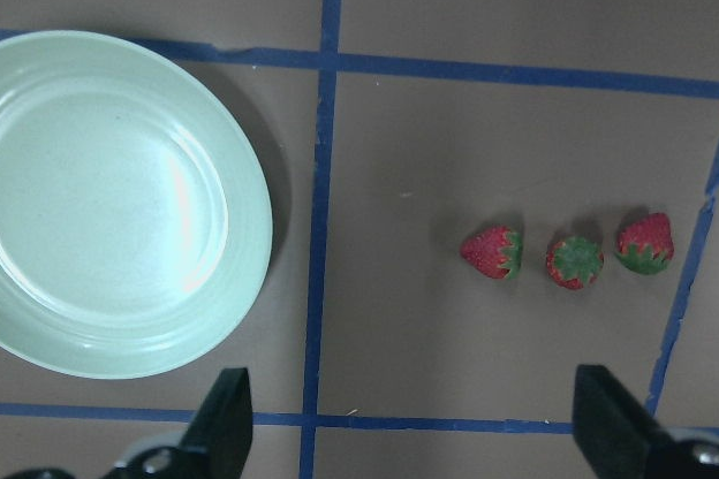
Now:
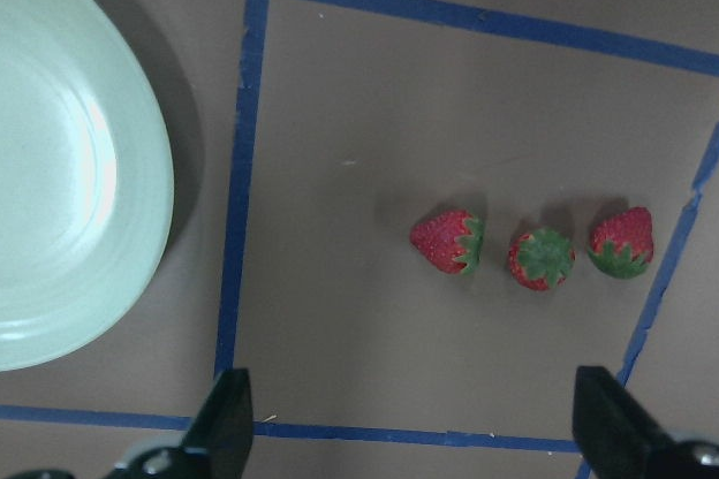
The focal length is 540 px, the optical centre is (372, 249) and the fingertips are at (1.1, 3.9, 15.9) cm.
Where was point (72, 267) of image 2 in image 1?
[192, 292]
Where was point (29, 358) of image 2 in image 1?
[161, 366]
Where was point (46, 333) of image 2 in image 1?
[174, 346]
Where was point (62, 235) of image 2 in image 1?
[185, 268]
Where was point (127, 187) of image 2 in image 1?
[234, 226]
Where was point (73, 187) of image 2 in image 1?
[192, 231]
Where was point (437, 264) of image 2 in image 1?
[484, 271]
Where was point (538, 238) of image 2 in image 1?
[570, 245]
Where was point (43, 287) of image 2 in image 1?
[170, 309]
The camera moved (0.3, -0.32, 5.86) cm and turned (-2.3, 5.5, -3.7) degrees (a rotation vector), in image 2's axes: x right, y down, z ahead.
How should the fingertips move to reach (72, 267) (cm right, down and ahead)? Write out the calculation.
Same point in image 1: (192, 292)
Lens distortion: small
Without the rotation = (192, 292) rotated by (2.3, -5.5, 3.7) degrees = (131, 258)
Parallax in x = 131 - 72 = 59 px
Pixels from centre = 131 - 372 = -241 px
Depth = (focal length × move right - pixels from centre × move ahead) / parallax = (540 × 0.3 - (-241) × 5.86) / 59 = (162 - (-1412.26)) / 59 = 1574.26 / 59 = 26.7 cm
Right of the camera = (x - centre x) × depth / focal length = (72 - 372) × 26.7 / 540 = -14.8 cm
Down from the camera = (y - centre y) × depth / focal length = (267 - 249) × 26.7 / 540 = 0.9 cm
Offset = (right, down, depth) - fingertips = (-14.8, 0.9, 26.7) - (1.1, 3.9, 15.9) = (-15.9, -3.0, 10.8) cm
Between the fingers? no
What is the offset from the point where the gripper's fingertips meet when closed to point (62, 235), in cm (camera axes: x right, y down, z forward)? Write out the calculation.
Same point in image 1: (185, 268)
Lens distortion: small
Without the rotation = (185, 268) rotated by (2.3, -5.5, 3.7) degrees = (125, 232)
Parallax in x = 125 - 62 = 63 px
Pixels from centre = 125 - 372 = -247 px
Depth = (focal length × move right - pixels from centre × move ahead) / parallax = (540 × 0.3 - (-247) × 5.86) / 63 = (162 - (-1447.42)) / 63 = 1609.42 / 63 = 25.5 cm
Right of the camera = (x - centre x) × depth / focal length = (62 - 372) × 25.5 / 540 = -14.6 cm
Down from the camera = (y - centre y) × depth / focal length = (235 - 249) × 25.5 / 540 = -0.7 cm
Offset = (right, down, depth) - fingertips = (-14.6, -0.7, 25.5) - (1.1, 3.9, 15.9) = (-15.7, -4.6, 9.6) cm
Between the fingers? no
